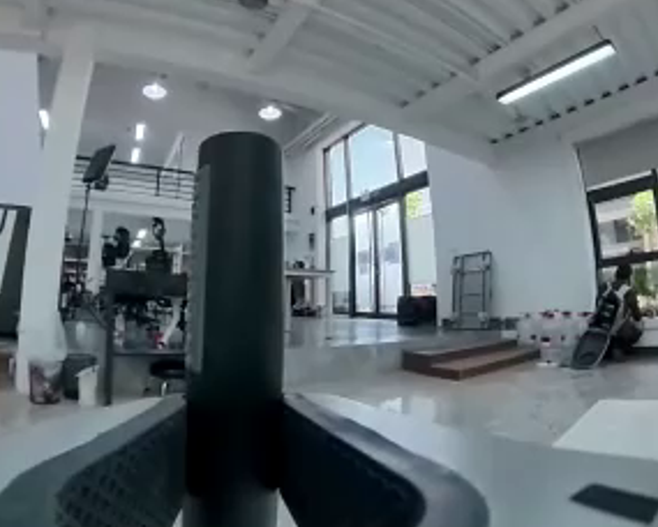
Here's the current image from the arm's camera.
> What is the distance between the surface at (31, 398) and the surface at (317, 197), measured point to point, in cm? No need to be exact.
602
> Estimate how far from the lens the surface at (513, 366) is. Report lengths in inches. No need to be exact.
148
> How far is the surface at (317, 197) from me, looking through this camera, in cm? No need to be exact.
694
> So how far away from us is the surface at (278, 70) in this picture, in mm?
2987
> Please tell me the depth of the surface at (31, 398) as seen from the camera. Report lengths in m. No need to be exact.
1.54
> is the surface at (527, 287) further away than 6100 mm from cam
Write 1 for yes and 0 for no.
0
